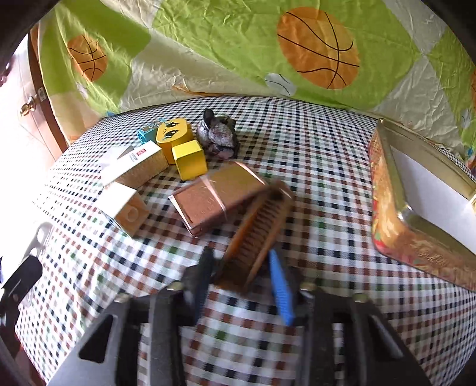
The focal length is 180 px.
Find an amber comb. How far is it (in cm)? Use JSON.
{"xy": [248, 248], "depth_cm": 12.1}
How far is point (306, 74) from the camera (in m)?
0.251
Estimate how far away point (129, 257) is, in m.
0.129
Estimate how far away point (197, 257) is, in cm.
13.0
